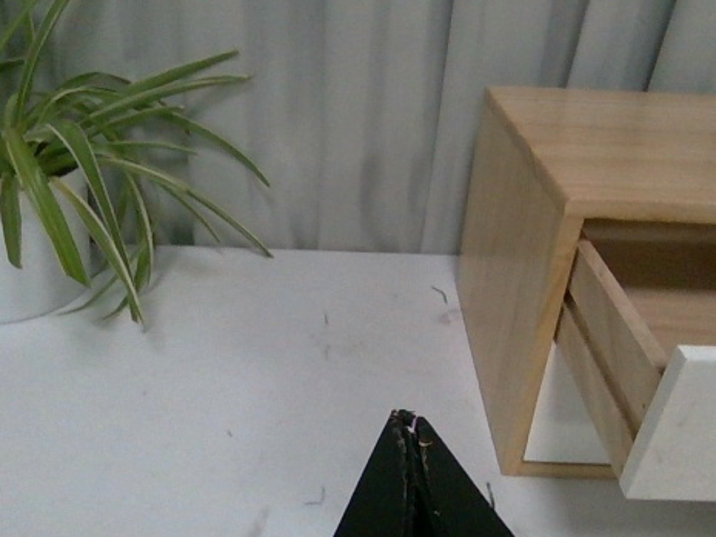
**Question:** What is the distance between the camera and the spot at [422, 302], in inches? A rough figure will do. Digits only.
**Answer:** 25

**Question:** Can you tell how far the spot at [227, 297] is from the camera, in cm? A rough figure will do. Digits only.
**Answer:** 62

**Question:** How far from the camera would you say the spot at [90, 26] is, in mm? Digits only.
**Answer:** 592

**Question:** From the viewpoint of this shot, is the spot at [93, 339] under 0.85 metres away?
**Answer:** Yes

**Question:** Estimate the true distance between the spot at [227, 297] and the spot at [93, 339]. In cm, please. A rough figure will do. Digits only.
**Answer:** 13

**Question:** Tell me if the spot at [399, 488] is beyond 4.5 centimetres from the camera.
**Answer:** Yes

